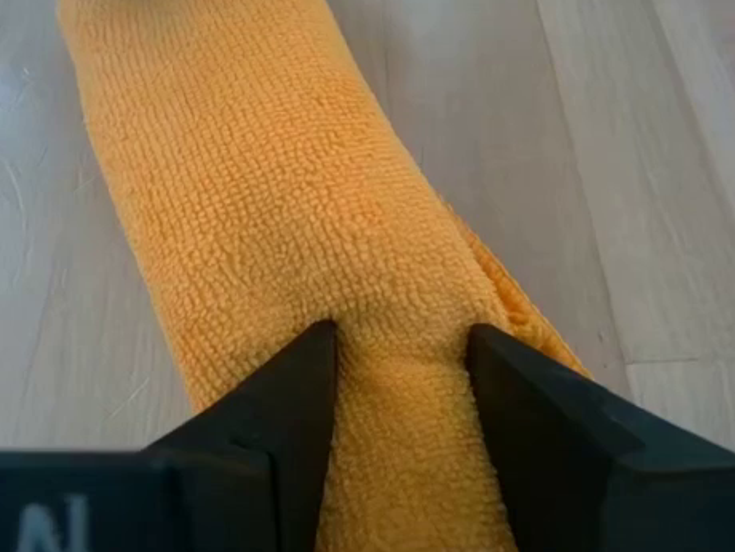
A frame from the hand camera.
Is point (x=67, y=60) further away from the camera than point (x=670, y=530)? Return a boolean.
Answer: True
I want the one farther from the camera, point (x=563, y=522) or point (x=16, y=120). Use a full sentence.
Answer: Ranking point (x=563, y=522) and point (x=16, y=120) by depth, the farther comes out as point (x=16, y=120).
Identify whichever of point (x=734, y=210) and point (x=536, y=37) lies farther from the camera. Use a full sentence.
Answer: Of point (x=734, y=210) and point (x=536, y=37), the one with the larger depth is point (x=536, y=37).
is the camera less than 200 mm away from point (x=35, y=205)
Return a boolean.
Answer: True
How far from point (x=35, y=205) is point (x=16, y=120) (millimeters)? Use a full sentence.
Answer: Going straight from point (x=16, y=120) to point (x=35, y=205) covers 38 mm.
What's the spatial distance between point (x=536, y=37) and point (x=563, y=522) (millimeters)? Use a full sentence.
Answer: Measured in 3D, the distance from point (x=536, y=37) to point (x=563, y=522) is 144 mm.
